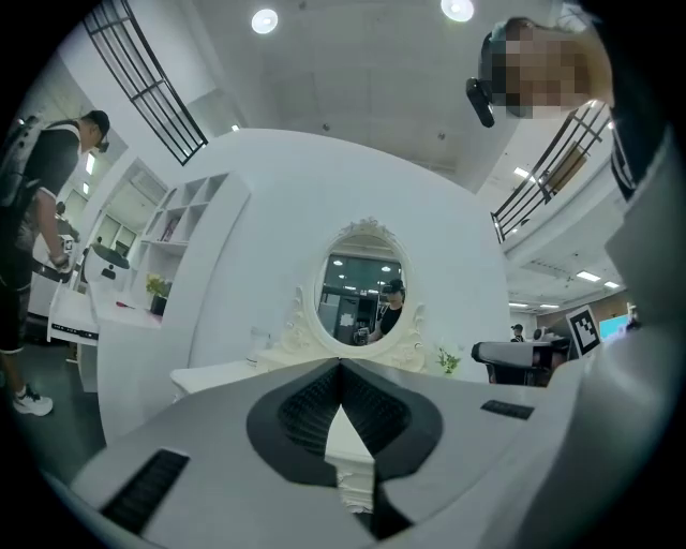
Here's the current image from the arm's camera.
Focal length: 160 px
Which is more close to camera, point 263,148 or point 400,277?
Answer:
Closer: point 400,277
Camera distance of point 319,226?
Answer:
About 96.7 cm from the camera.
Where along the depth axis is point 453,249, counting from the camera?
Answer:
Its depth is about 82.9 cm.
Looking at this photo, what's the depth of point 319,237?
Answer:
Depth: 93.8 cm.
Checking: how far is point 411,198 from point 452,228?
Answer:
Roughly 33.8 cm in a straight line.
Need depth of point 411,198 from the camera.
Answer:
About 98.6 cm.
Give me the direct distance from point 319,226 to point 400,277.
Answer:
About 55.9 cm.
